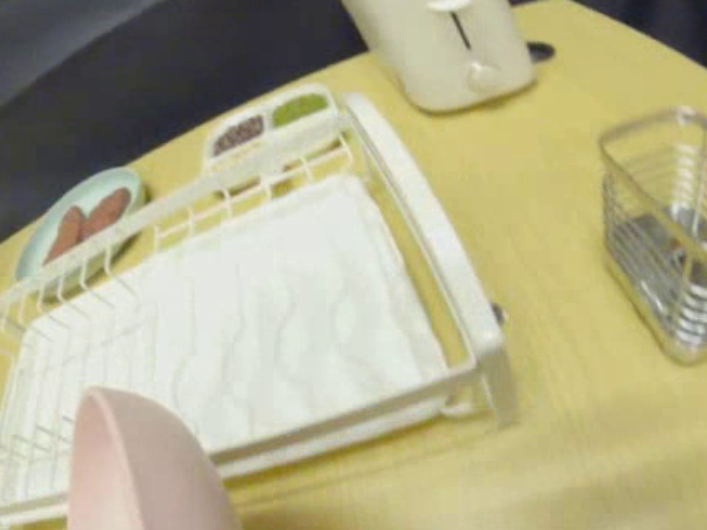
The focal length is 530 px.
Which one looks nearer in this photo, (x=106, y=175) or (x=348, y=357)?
(x=348, y=357)

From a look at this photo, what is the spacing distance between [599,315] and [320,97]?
436 mm

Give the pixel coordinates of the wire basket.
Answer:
(697,231)

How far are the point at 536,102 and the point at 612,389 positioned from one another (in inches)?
13.12

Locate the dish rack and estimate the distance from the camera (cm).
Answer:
[221, 326], 38.1 cm

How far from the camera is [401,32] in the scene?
0.415 m

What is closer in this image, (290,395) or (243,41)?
(290,395)

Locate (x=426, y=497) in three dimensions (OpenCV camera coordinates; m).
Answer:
(0.043, 0.135, 0.250)

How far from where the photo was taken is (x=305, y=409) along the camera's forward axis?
296mm

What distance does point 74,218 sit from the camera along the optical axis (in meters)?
0.630

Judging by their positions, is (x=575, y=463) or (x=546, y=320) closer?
(x=575, y=463)

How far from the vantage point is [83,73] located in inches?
25.27

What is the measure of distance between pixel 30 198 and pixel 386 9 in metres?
0.669

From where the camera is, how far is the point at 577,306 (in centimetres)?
30.5

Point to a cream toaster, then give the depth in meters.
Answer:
(432, 18), 0.390 meters

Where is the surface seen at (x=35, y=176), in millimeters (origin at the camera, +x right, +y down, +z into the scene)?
(-491, -184, 732)

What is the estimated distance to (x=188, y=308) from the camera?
0.413 m

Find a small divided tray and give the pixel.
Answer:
(267, 122)

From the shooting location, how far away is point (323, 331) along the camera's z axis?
1.123ft

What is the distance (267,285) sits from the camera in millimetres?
395

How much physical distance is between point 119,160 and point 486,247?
62.1 centimetres

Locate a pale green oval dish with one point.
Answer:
[83,218]
